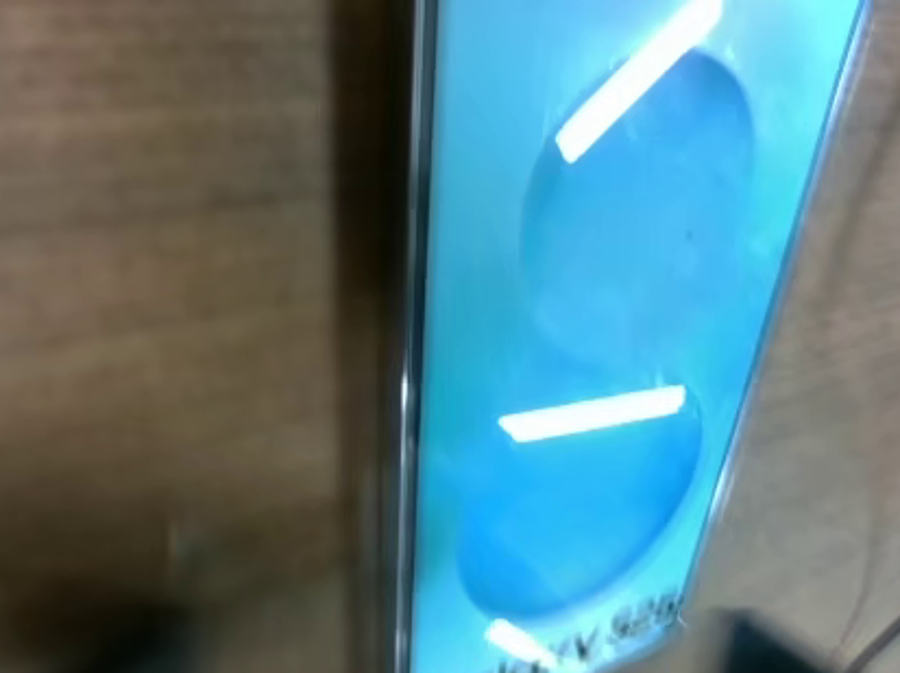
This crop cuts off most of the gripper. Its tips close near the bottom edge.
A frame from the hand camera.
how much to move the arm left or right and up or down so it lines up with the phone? 2.1 cm right / 6.4 cm up
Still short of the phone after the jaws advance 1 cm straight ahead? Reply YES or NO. YES
